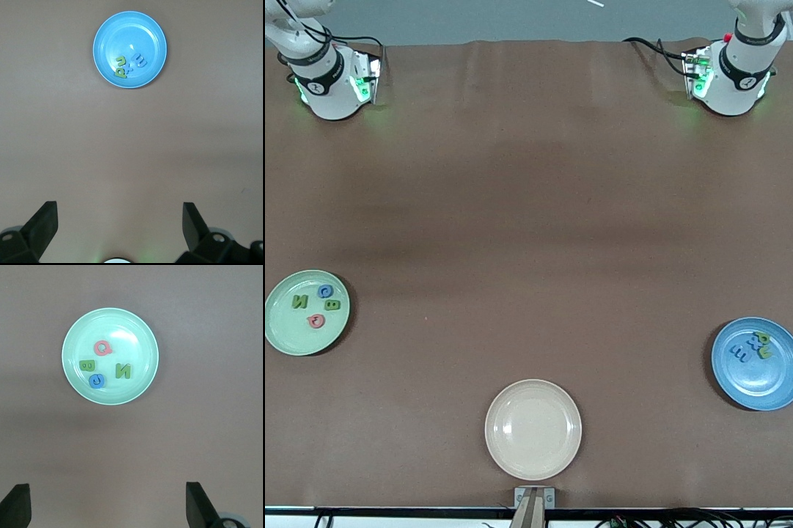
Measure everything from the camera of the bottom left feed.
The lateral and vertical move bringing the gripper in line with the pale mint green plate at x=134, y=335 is 3.4 centimetres right and 13.0 centimetres up.
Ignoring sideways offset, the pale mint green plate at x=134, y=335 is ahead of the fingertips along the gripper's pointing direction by 40.2 centimetres.
